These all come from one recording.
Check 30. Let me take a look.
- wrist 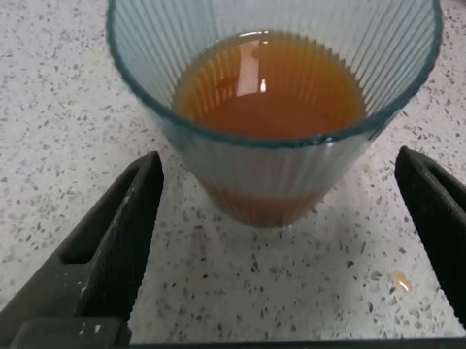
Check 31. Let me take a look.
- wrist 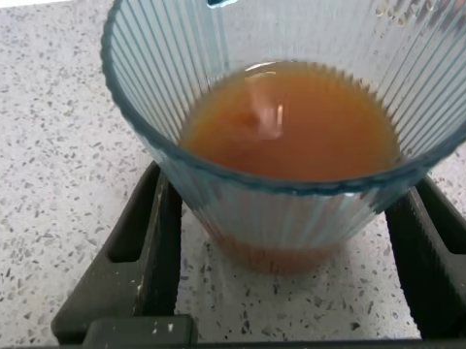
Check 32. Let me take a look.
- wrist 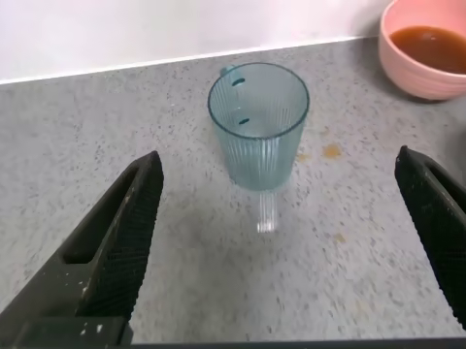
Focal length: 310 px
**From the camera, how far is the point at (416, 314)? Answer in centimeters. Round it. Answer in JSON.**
{"estimate_cm": 26}

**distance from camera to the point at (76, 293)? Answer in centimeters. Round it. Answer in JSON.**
{"estimate_cm": 7}

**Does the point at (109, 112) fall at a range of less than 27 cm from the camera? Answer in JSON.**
{"estimate": false}

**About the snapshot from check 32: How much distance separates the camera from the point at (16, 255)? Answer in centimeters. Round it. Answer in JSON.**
{"estimate_cm": 33}

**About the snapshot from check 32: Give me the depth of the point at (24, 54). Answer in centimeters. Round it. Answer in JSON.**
{"estimate_cm": 43}

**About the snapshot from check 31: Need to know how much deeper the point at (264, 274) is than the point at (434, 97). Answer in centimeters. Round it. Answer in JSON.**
{"estimate_cm": 6}

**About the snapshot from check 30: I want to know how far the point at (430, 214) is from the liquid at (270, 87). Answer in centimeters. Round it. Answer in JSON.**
{"estimate_cm": 8}

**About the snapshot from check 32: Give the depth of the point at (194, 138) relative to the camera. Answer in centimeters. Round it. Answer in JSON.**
{"estimate_cm": 38}

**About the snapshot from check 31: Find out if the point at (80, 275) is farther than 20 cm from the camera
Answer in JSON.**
{"estimate": false}

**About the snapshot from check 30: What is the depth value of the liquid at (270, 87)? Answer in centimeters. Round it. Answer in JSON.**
{"estimate_cm": 13}

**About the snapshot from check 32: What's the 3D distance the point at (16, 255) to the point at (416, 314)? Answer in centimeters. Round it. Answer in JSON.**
{"estimate_cm": 38}

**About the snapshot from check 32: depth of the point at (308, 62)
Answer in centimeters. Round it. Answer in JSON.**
{"estimate_cm": 43}

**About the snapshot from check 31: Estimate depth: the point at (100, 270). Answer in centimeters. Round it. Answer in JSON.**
{"estimate_cm": 8}

